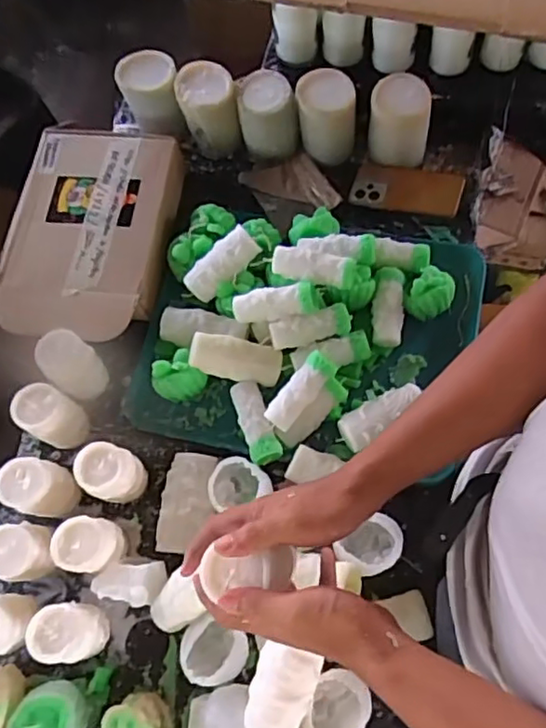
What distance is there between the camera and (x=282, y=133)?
2.906ft

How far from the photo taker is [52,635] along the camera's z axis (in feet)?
2.141

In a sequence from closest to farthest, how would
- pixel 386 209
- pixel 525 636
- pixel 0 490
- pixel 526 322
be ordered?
pixel 525 636, pixel 526 322, pixel 0 490, pixel 386 209

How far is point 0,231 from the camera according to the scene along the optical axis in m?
1.584

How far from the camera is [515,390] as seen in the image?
475 millimetres

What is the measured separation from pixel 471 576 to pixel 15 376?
1314 mm

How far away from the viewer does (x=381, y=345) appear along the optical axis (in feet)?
2.625

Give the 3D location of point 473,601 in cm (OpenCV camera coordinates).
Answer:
(18.1, 21.2, 53.9)

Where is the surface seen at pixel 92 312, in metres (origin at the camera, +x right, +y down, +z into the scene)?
(-0.231, -0.067, 0.821)

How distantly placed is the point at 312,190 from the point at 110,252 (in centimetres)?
30.1

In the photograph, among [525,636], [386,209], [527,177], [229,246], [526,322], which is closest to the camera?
[525,636]

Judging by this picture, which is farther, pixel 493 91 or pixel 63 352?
pixel 493 91

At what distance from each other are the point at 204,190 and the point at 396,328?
0.346m

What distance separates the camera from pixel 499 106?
909 millimetres

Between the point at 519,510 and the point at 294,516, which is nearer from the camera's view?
the point at 519,510

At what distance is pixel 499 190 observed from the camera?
1.229m

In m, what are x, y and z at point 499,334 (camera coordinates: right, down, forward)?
(0.181, -0.024, 0.478)

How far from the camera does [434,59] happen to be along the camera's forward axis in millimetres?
912

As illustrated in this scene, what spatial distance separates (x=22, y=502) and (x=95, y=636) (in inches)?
6.55

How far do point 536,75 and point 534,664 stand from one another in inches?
33.33

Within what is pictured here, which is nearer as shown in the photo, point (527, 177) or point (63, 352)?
point (63, 352)

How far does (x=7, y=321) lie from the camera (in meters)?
0.841
